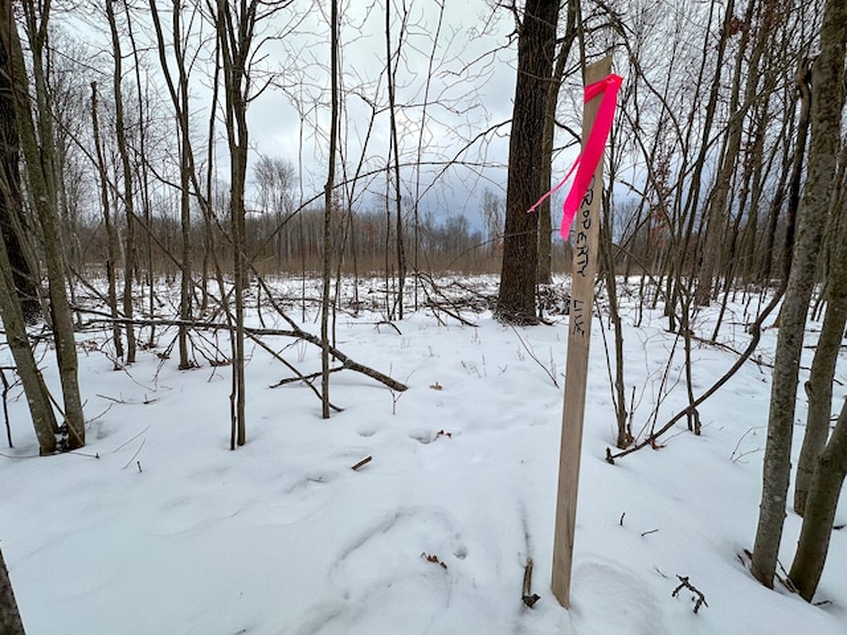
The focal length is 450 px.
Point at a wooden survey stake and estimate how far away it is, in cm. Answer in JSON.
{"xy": [576, 355], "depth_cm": 95.1}
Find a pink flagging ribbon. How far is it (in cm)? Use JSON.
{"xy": [588, 150], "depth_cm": 92.8}
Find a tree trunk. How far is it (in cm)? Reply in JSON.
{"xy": [107, 225], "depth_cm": 239.0}
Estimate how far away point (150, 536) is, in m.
1.169
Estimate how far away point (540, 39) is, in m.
3.197
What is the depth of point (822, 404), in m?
1.200
